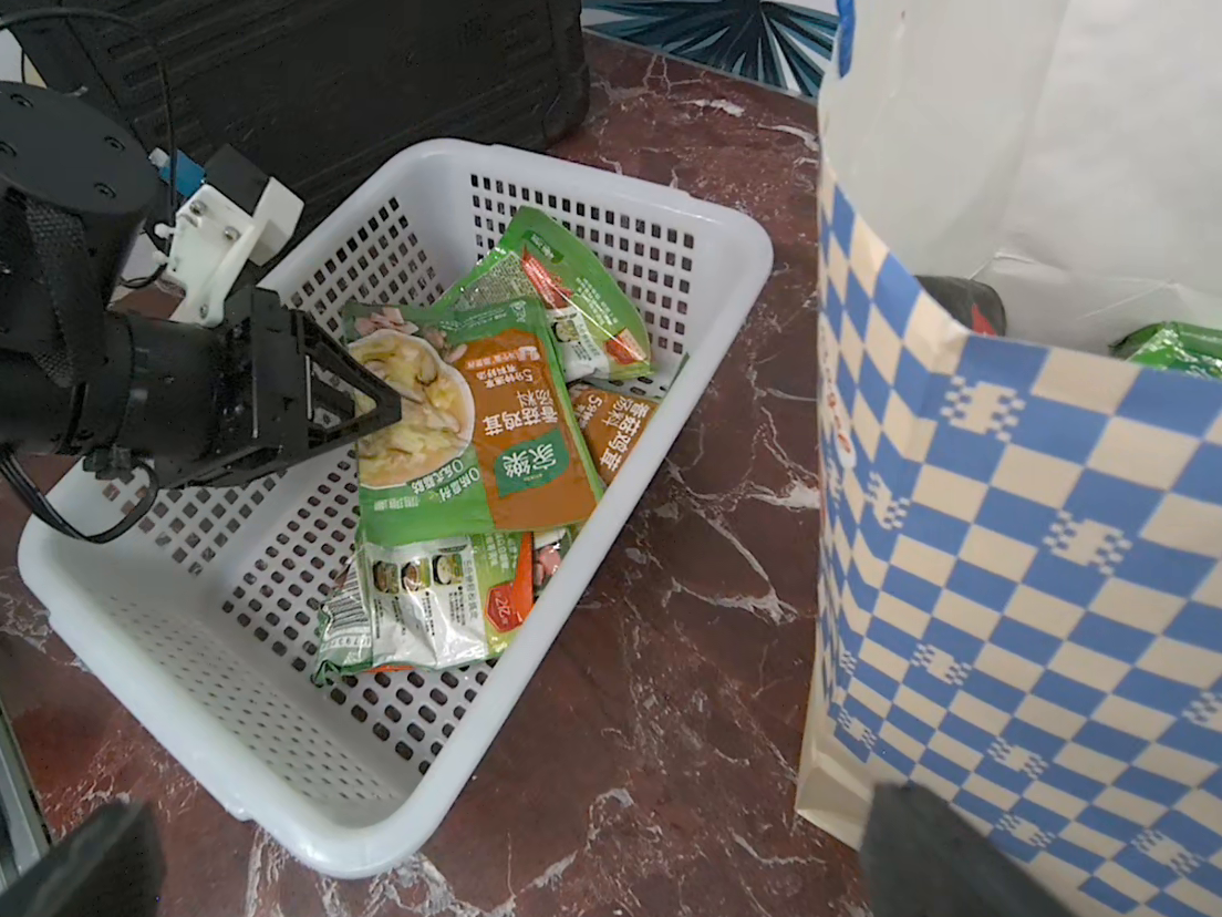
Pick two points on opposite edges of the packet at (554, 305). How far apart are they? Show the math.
Actual size ≈ 13.3 cm
Opposite edges: (487, 256), (647, 373)
Size in pixels = √((647 − 487)² + (373 − 256)²) = 198 px
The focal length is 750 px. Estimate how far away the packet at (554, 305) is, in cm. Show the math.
Distance = focal length × actual size / size in pixels = 750 × 13.3 / 198 = 50.4 cm
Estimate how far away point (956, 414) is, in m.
0.140
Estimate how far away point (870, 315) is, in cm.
15.0
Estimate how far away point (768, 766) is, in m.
0.341
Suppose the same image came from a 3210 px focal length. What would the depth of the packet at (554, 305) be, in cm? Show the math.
Distance = focal length × actual size / size in pixels = 3210 × 13.3 / 198 = 215.6 cm
